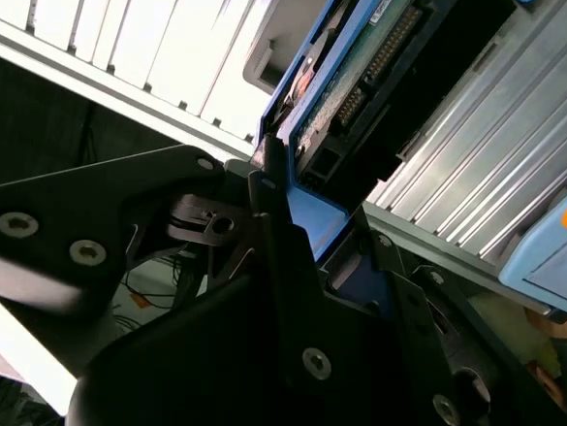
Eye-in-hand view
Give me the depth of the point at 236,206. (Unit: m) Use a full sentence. From the viewpoint of this photo, the point at 236,206 is 0.113 m away.
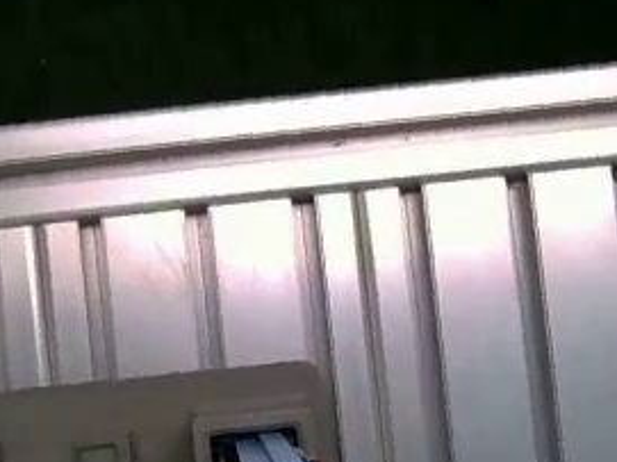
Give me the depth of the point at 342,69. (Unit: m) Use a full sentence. From the viewpoint of this photo, the point at 342,69 is 1.185 m away.
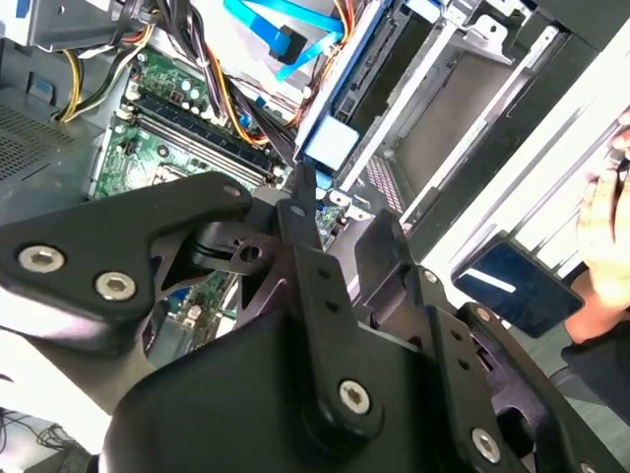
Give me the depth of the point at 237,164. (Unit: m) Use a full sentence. From the viewpoint of this photo, the point at 237,164 is 0.368 m away.
